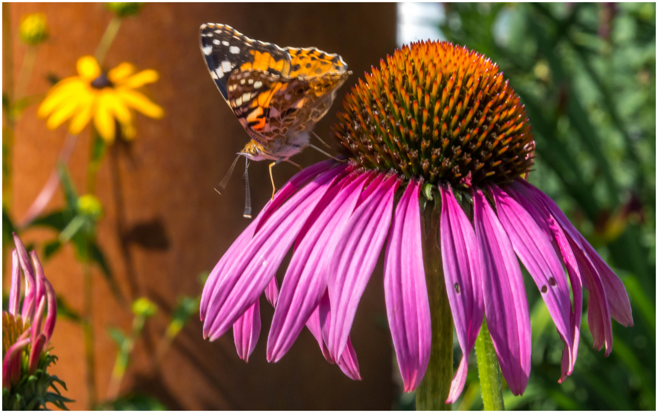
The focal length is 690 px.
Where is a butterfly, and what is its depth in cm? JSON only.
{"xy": [272, 89], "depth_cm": 15.1}
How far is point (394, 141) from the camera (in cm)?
14.9
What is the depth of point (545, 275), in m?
0.13
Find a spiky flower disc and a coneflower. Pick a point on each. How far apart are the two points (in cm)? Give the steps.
Spiky flower disc: at (438, 118), depth ≈ 15.0 cm
Coneflower: at (428, 226), depth ≈ 14.2 cm
Gap in the image plane ≈ 2.4 cm
Depth gap = 15.0 − 14.2 = 0.8 cm
Straight-line distance = √(gap in the image plane² + depth gap²) = √(2.4² + 0.8²) = 2.5 cm
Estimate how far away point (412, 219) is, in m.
0.14
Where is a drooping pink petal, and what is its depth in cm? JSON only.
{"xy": [462, 282], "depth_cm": 12.6}
